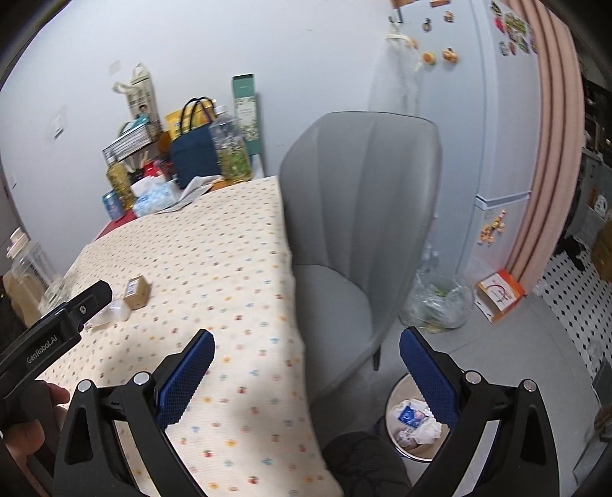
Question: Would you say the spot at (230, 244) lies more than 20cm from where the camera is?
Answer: yes

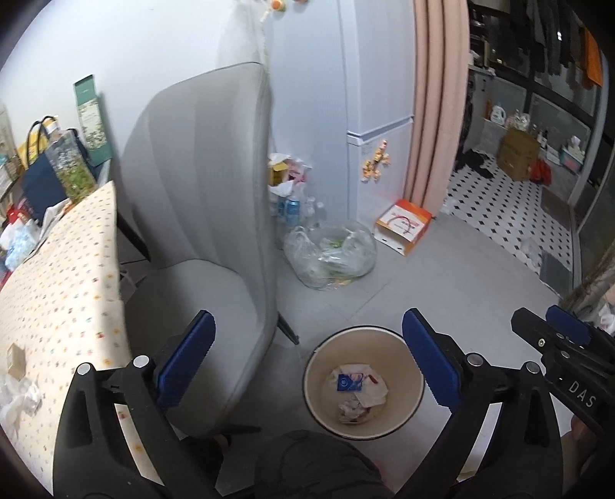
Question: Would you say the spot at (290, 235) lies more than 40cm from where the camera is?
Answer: yes

